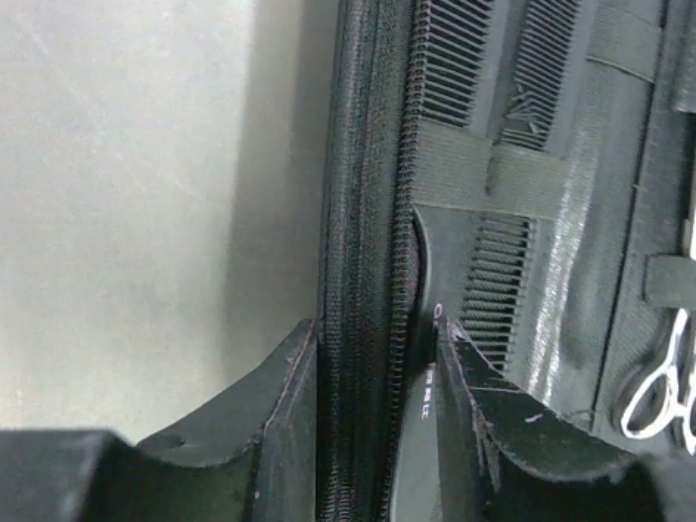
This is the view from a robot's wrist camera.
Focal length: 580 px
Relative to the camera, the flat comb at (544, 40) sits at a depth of 6.4 inches.
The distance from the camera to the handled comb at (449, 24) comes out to 5.8 inches.
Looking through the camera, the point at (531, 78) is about 6.4 inches away.
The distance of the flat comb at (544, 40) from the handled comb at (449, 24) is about 1.4 inches.
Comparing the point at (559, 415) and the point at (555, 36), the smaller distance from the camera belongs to the point at (555, 36).
